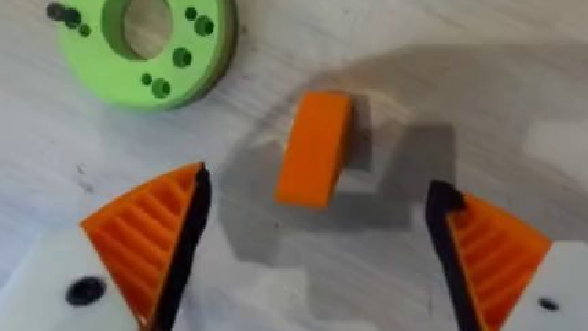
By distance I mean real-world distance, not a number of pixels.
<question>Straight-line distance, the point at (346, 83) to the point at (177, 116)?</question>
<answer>~9.3 cm</answer>
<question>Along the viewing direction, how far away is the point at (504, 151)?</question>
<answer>Roughly 24.9 cm.</answer>
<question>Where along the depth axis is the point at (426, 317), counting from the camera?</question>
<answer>Approximately 26.9 cm.</answer>
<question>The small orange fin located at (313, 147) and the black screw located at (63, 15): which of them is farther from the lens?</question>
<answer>My answer is the black screw.</answer>
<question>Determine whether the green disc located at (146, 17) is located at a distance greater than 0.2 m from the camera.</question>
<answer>yes</answer>
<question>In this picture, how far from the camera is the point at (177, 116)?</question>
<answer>Its depth is about 27.5 cm.</answer>
